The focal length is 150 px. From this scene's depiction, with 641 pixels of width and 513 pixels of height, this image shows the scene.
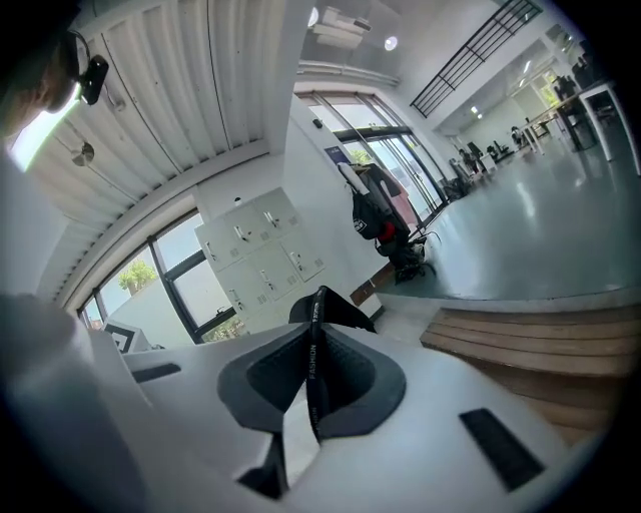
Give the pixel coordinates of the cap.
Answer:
(346,310)

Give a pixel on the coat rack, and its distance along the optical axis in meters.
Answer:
(381, 223), 1.373 meters

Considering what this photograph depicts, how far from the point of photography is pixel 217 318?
1661 mm

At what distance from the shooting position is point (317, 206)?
1994 mm

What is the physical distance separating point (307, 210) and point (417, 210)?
2.609 meters

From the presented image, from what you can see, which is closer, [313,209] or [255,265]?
[255,265]

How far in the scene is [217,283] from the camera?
1761 mm

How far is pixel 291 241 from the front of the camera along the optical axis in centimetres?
133.7

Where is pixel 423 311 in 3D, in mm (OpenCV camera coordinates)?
(1003, 564, 1202)

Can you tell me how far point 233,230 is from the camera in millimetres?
1220

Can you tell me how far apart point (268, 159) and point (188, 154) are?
1.075 meters

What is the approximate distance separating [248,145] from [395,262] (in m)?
2.434

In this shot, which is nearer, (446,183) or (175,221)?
(175,221)

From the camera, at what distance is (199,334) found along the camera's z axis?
1554mm

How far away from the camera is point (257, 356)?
71mm

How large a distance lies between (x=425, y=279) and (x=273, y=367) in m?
1.758

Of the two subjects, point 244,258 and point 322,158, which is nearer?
point 244,258

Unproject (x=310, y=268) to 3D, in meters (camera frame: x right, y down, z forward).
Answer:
(-0.049, 0.150, 1.339)

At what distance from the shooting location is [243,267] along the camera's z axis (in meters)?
1.190
